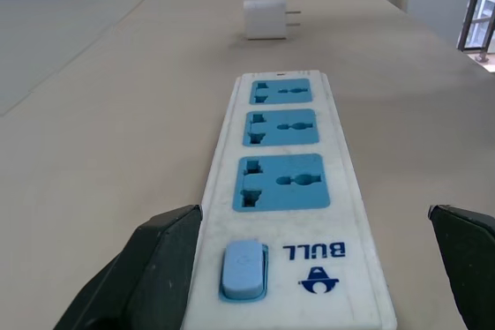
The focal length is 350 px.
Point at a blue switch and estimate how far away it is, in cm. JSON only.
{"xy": [243, 268], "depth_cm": 9.6}
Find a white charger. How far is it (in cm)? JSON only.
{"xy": [265, 19], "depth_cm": 36.9}
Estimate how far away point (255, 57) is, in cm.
33.5
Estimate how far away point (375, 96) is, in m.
0.257
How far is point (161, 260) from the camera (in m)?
0.074
